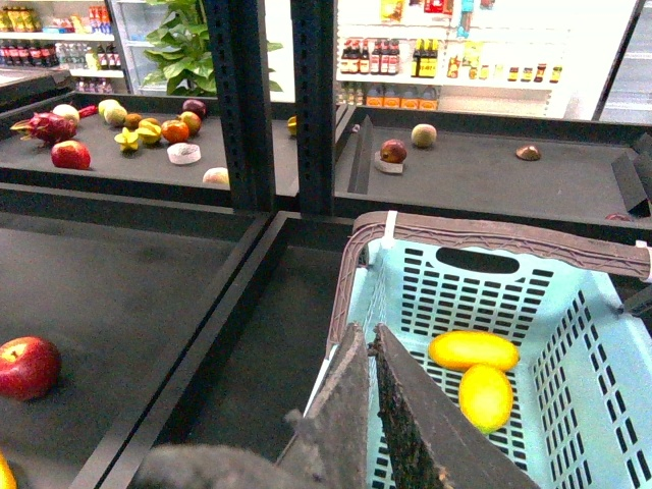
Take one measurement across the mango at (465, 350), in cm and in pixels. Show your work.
Physical size ~ 11.8 cm
Endpoints: (427, 350), (518, 350)
Apparent size = 518 - 427 = 91 px
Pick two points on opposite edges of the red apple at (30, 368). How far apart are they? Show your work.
Physical size ~ 8.4 cm
Endpoints: (30, 335), (30, 399)
Apparent size = 399 - 335 = 64 px
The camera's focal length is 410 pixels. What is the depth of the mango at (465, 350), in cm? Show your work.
Depth = focal length * physical size / apparent size = 410 * 11.8 / 91 = 53.2 cm
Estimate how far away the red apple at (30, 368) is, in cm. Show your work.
Depth = focal length * physical size / apparent size = 410 * 8.4 / 64 = 53.8 cm
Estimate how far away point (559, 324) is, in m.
0.519
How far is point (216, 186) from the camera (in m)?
0.930
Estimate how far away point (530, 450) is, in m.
0.475
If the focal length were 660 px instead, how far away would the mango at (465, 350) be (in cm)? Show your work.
Depth = focal length * physical size / apparent size = 660 * 11.8 / 91 = 85.6 cm
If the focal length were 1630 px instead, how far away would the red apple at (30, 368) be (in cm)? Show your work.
Depth = focal length * physical size / apparent size = 1630 * 8.4 / 64 = 213.9 cm
